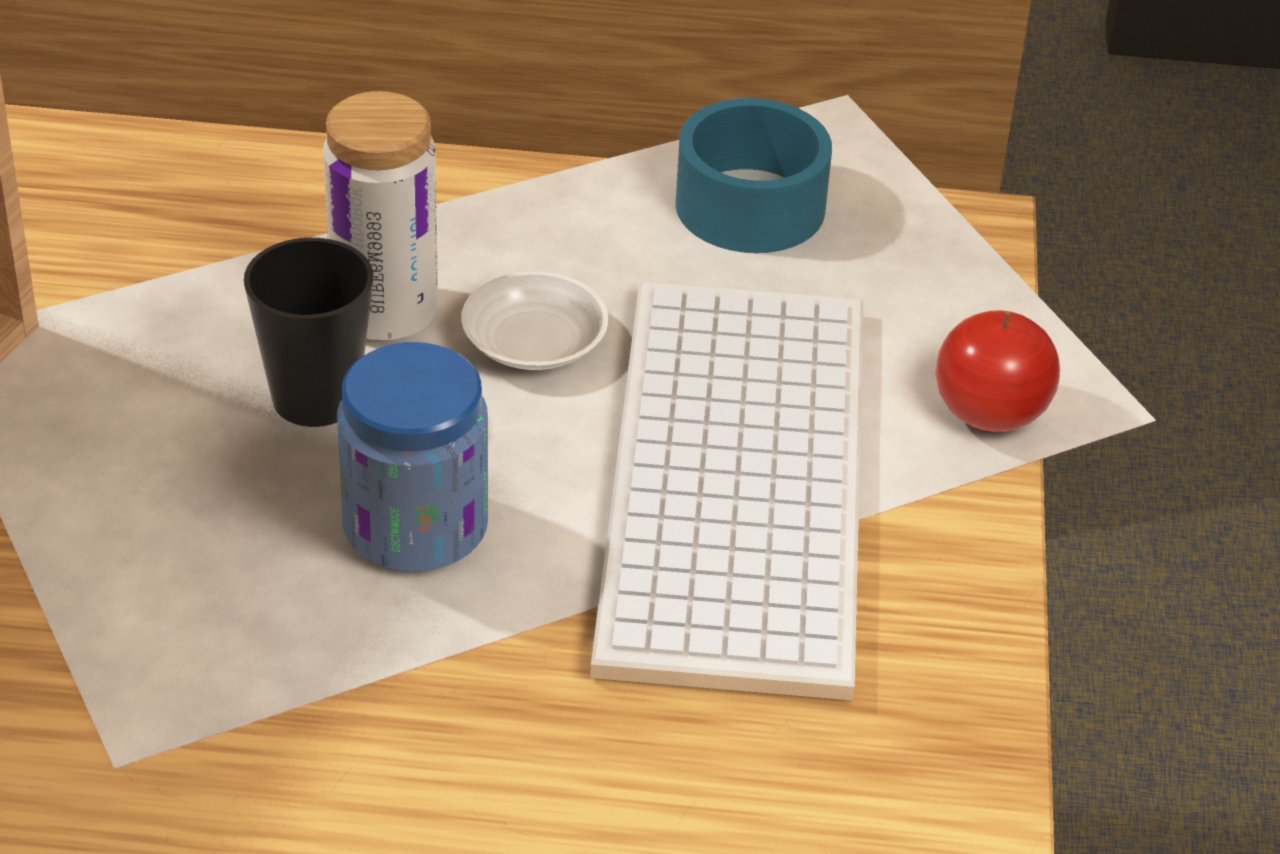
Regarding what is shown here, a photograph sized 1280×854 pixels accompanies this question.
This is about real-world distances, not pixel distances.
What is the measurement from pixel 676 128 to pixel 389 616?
2.462 feet

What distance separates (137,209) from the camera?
5.074 feet

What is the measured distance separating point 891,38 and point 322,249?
0.641m

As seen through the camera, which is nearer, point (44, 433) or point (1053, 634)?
point (44, 433)

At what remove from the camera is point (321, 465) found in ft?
4.549

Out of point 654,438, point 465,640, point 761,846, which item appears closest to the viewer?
point 761,846

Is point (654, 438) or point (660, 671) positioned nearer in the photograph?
point (660, 671)

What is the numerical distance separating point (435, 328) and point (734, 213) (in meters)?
0.191

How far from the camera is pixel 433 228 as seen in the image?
143.1cm

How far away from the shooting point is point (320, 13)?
75.86 inches

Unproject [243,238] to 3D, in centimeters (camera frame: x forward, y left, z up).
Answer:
(153.0, 23.5, 11.2)

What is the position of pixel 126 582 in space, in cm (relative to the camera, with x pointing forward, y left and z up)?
(131.6, 26.2, -7.9)

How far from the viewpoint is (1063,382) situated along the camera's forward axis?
1461 mm

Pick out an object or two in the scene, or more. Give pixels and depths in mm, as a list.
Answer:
- bowl (534,319): 1478 mm

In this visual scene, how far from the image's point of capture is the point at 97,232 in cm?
152.9

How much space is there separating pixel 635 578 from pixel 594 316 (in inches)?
8.38

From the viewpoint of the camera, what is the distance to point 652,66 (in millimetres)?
1930

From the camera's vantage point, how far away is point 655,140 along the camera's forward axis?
6.479 ft
